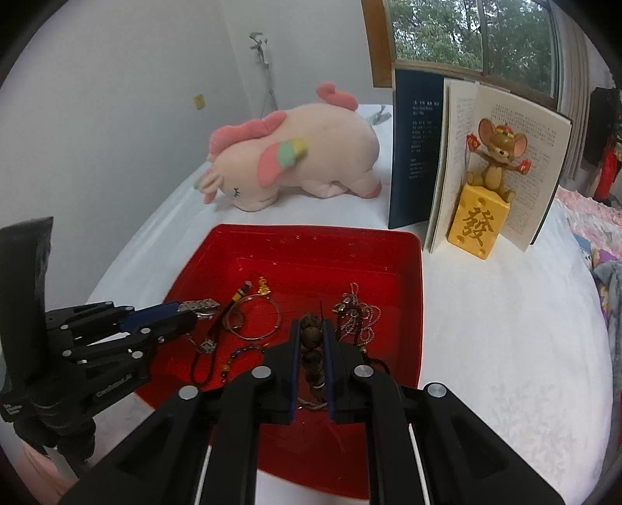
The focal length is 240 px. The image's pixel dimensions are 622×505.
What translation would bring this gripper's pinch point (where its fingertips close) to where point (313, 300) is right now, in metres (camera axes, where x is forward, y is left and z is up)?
(0.142, -0.002, -0.004)

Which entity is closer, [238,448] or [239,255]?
[238,448]

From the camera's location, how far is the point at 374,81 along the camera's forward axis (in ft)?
4.038

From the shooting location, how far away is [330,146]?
310mm

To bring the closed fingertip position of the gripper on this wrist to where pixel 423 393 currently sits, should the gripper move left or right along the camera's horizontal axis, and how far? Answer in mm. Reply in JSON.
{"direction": "right", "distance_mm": 37}

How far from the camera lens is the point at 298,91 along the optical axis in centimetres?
137.7

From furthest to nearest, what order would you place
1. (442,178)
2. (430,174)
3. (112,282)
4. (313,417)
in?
(112,282) > (430,174) > (442,178) > (313,417)

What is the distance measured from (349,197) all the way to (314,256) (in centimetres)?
15.7

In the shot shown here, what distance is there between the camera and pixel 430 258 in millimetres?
277

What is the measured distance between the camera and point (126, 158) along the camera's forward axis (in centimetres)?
80.7

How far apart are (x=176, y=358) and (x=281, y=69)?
70.80 inches

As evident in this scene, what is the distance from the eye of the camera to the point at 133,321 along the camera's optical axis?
0.142m

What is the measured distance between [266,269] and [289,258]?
0.037m

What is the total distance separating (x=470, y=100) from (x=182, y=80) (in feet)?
4.884

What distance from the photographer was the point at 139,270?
384 mm

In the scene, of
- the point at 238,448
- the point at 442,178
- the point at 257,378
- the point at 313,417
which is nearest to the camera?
the point at 238,448

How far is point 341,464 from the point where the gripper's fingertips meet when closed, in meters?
0.140

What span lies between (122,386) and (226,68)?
188.4cm

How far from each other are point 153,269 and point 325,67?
64.38 inches

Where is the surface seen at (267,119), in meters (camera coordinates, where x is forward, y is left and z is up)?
(0.308, 0.065, 0.219)

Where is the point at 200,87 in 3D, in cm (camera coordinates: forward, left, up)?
(106.4, 68.4, 110.9)

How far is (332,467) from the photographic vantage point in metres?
0.150

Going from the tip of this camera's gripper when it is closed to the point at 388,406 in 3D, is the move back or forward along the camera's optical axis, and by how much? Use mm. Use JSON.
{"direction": "back", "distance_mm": 70}

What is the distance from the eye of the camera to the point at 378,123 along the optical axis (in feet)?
1.038

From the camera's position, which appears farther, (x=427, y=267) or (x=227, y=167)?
(x=227, y=167)

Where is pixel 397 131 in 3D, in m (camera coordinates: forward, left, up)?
(0.216, -0.093, 0.144)

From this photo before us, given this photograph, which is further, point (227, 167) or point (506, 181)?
point (227, 167)
